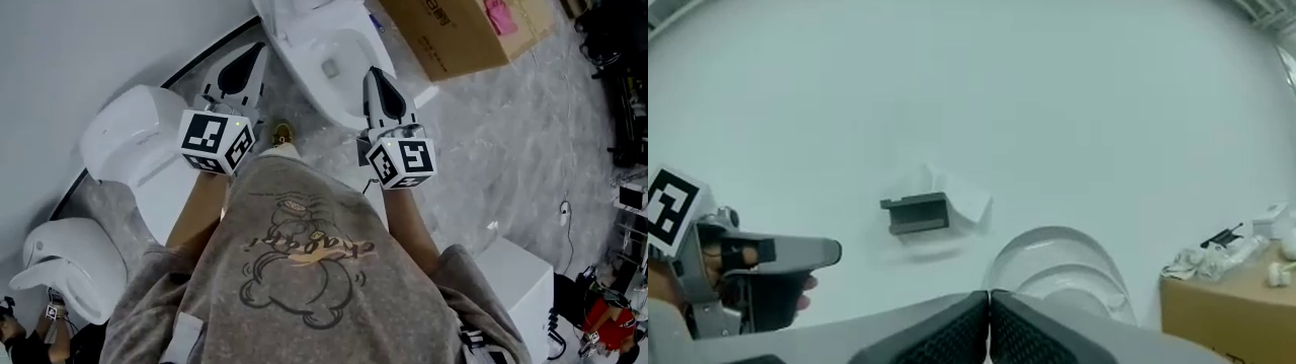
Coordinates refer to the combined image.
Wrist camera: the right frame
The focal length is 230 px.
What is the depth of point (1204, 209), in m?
0.832
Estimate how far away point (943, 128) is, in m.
0.718
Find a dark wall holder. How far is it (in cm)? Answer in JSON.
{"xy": [917, 216], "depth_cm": 62.5}
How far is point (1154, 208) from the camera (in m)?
0.787
